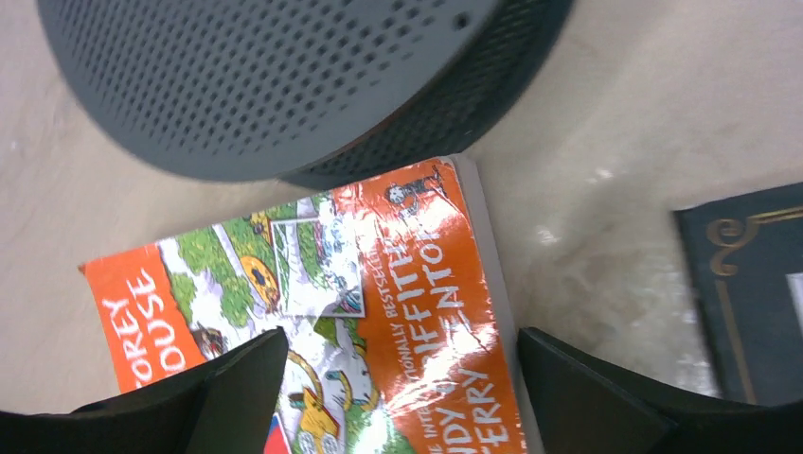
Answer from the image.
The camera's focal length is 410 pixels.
> How far do the fingertips need to slide left or right to match up with the dark book at <740, 231>? In inches, please. Answer in JSON. Positive means right.
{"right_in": 4.0}
